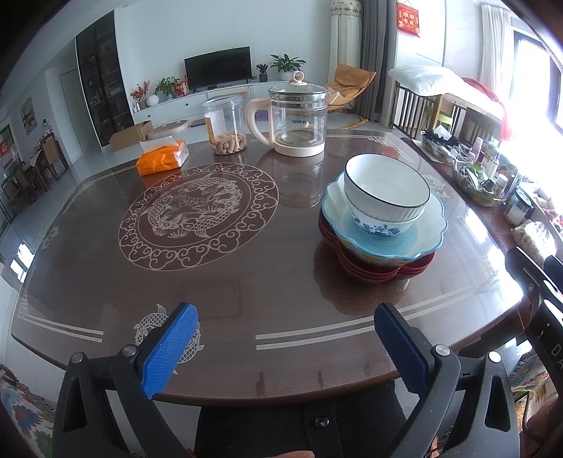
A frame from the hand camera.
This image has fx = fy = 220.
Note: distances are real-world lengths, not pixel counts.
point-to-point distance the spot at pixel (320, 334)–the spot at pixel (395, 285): 133 millimeters
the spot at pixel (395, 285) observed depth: 282 millimeters
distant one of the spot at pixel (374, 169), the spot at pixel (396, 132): the spot at pixel (396, 132)
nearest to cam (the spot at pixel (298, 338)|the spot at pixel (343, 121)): the spot at pixel (298, 338)
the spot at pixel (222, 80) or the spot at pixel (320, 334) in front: the spot at pixel (320, 334)
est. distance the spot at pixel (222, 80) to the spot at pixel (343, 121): 1664 millimeters
